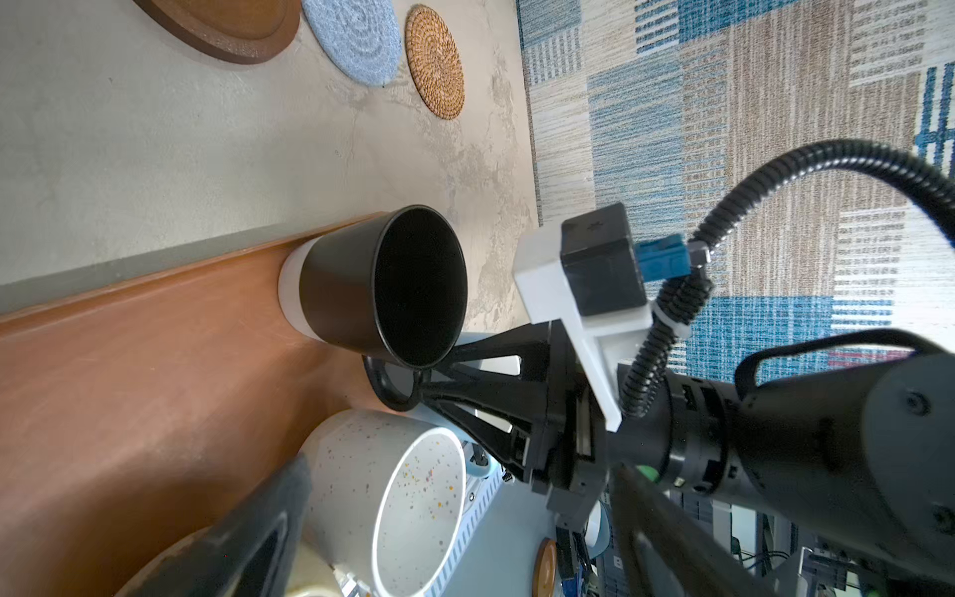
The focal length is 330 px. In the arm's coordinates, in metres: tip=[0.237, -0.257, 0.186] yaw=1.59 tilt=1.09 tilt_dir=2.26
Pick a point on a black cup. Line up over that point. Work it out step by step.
Black cup: at (353, 268)
Spot straight below the gripper: (198, 407)
Gap right in the picture ≈ 0.032 m
Gap up in the picture ≈ 0.070 m
Picture right, in the arm's axes = (cos(yaw), sin(yaw)) = (cos(1.59), sin(1.59)) = (-0.019, 1.000)
Picture up, in the arm's axes = (-sin(yaw), cos(yaw)) = (-1.000, -0.019)
Move = gap right * picture right + gap up * picture up = 0.032 * (-0.019, 1.000) + 0.070 * (-1.000, -0.019) = (-0.071, 0.031) m
Goal = tip + move = (0.237, -0.257) + (-0.071, 0.031) = (0.166, -0.226) m
Distance to move = sqrt((-0.071)^2 + 0.031^2) = 0.077 m
Lined up before the move (within 0.02 m)? 0.077 >= 0.02, so no
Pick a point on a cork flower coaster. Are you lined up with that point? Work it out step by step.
Cork flower coaster: at (429, 42)
Spot straight below the gripper: (198, 407)
Gap right in the picture ≈ 0.181 m
Gap up in the picture ≈ 0.334 m
Picture right, in the arm's axes = (cos(yaw), sin(yaw)) = (cos(1.59), sin(1.59)) = (-0.019, 1.000)
Picture up, in the arm's axes = (-sin(yaw), cos(yaw)) = (-1.000, -0.019)
Move = gap right * picture right + gap up * picture up = 0.181 * (-0.019, 1.000) + 0.334 * (-1.000, -0.019) = (-0.337, 0.175) m
Goal = tip + move = (0.237, -0.257) + (-0.337, 0.175) = (-0.100, -0.082) m
Distance to move = sqrt((-0.337)^2 + 0.175^2) = 0.380 m
Lined up (within 0.02 m)? 0.380 >= 0.02, so no
